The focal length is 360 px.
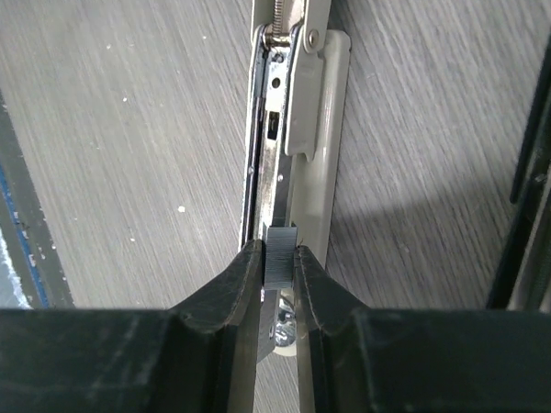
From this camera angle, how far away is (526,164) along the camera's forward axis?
0.11m

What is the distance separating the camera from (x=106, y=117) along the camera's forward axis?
246 millimetres

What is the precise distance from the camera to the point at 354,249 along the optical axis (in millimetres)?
156

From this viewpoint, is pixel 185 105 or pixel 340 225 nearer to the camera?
pixel 340 225

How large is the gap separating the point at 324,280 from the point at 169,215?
15.0 centimetres

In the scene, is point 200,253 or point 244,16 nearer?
point 244,16

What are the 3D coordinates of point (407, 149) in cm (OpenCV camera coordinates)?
(5.0, -2.2, 13.5)

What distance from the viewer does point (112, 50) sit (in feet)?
0.75

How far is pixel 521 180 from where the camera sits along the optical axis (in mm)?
110

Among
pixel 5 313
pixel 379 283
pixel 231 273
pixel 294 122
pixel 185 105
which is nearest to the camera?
pixel 5 313

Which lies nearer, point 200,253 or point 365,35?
point 365,35

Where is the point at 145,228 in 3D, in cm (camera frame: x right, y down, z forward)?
(-8.8, 1.5, 24.5)

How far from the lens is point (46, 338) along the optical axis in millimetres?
32

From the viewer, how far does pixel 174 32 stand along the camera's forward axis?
0.20m

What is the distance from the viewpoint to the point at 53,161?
30.4 cm

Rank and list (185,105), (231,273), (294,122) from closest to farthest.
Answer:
(231,273) → (294,122) → (185,105)

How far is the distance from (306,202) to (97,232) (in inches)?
8.14

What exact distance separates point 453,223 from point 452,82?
50 mm

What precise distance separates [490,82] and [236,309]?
10.8 cm

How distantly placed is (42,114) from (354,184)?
0.912 ft

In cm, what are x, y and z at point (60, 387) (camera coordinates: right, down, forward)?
(-1.8, 1.5, 3.0)

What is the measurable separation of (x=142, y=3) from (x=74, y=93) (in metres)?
0.10

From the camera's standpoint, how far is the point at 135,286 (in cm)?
26.8
